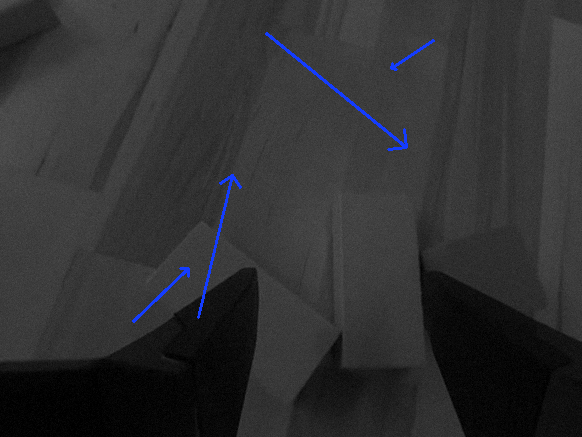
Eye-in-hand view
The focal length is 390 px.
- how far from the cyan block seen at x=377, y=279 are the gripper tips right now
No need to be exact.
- Looks like 3 centimeters.
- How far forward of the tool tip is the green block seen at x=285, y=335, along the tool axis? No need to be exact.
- 1 centimeter or so.
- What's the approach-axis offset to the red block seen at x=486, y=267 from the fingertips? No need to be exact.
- Estimated 2 centimeters.
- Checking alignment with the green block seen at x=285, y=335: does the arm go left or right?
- I'd say left.
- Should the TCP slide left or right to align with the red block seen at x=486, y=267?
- Right!
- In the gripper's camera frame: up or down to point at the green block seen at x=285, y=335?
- Down from the camera's view.
